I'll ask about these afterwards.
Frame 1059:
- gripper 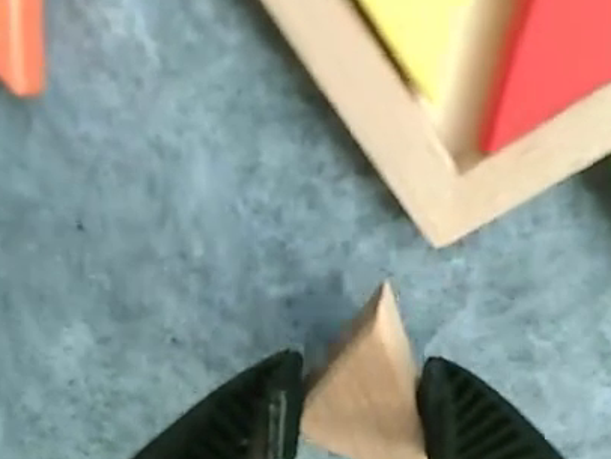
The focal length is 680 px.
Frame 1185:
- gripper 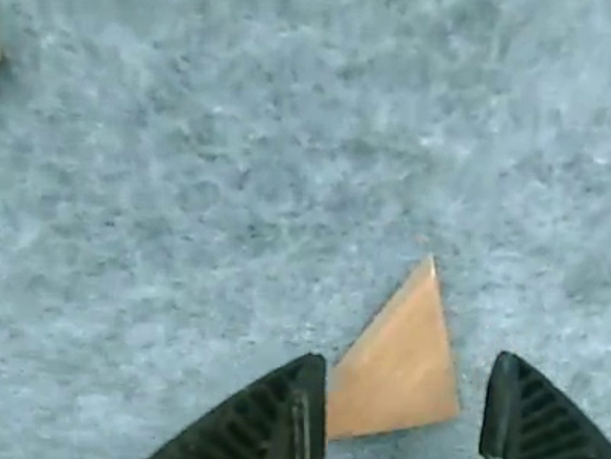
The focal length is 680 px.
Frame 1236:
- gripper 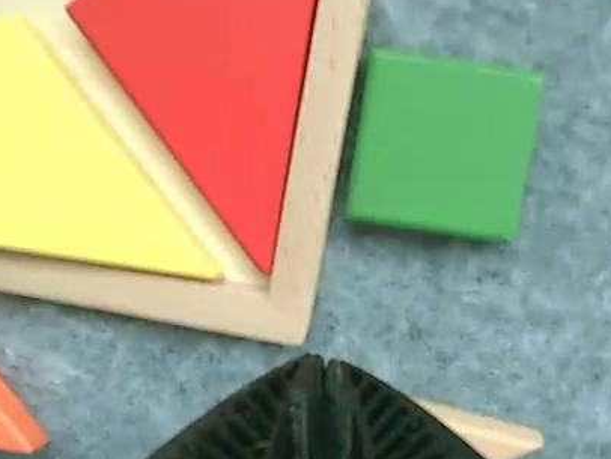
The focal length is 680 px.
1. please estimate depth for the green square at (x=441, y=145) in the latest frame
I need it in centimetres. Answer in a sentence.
It's 13.5cm away.
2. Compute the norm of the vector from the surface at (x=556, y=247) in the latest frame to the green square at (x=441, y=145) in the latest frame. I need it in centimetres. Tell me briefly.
Around 3.5cm, point to point.
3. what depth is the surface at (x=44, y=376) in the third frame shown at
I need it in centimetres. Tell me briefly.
Approximately 16.5cm.
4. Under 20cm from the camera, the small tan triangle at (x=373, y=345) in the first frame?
Yes
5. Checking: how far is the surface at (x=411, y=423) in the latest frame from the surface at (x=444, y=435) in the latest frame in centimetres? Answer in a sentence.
The distance is about 0.6cm.
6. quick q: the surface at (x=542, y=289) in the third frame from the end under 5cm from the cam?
No
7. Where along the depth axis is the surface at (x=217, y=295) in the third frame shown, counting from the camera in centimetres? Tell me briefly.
Close to 14.7cm.
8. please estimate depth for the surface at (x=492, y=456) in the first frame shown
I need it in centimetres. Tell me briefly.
Looks like 9.3cm.
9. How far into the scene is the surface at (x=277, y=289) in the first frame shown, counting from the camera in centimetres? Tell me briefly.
Looks like 12.4cm.
